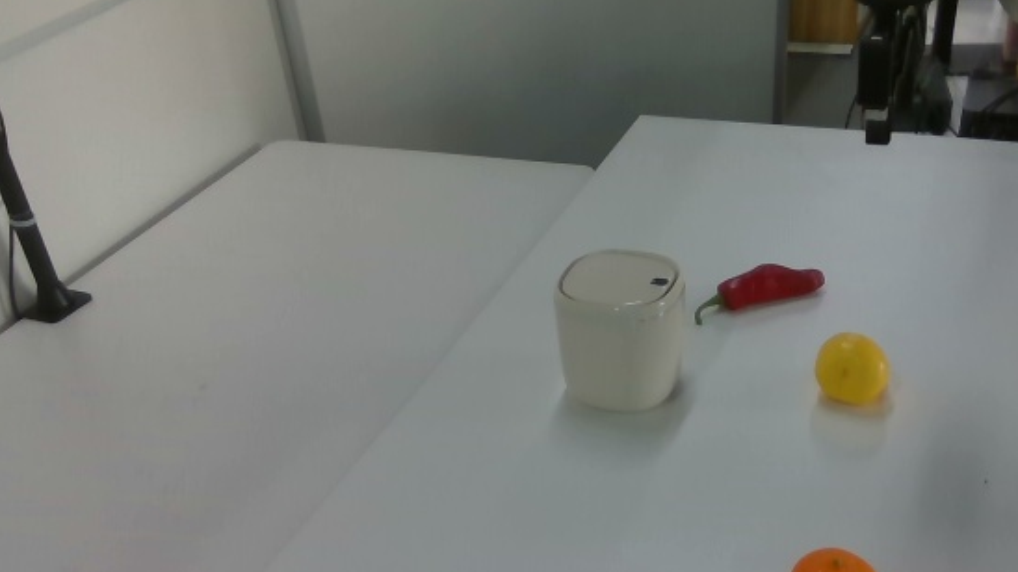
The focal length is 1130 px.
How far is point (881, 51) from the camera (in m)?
0.952
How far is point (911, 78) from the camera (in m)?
1.064
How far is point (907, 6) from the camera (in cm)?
95.6
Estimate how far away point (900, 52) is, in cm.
98.6
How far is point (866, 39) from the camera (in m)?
0.955
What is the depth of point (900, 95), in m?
1.078
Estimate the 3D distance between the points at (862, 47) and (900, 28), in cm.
4.5
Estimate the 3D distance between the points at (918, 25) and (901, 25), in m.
0.032
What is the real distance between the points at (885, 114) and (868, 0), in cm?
9.7
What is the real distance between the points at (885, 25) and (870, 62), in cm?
3.7
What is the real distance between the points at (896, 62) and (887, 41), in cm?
5.3
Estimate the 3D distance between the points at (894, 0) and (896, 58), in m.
0.054
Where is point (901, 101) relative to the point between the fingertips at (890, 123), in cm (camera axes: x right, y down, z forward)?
1.7, -2.7, 2.3
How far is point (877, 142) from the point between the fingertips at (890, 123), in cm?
4.6
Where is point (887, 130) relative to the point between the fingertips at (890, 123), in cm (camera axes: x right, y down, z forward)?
-1.5, 1.8, -4.2
